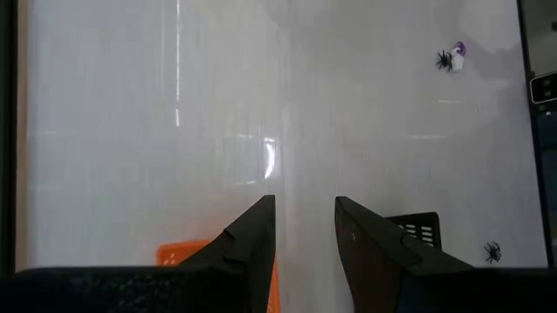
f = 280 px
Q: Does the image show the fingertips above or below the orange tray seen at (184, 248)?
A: above
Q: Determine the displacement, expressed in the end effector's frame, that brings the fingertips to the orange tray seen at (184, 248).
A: left: 10.2 centimeters; down: 11.5 centimeters; forward: 12.5 centimeters
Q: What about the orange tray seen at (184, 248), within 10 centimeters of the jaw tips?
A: no
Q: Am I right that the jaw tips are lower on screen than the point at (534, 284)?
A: no
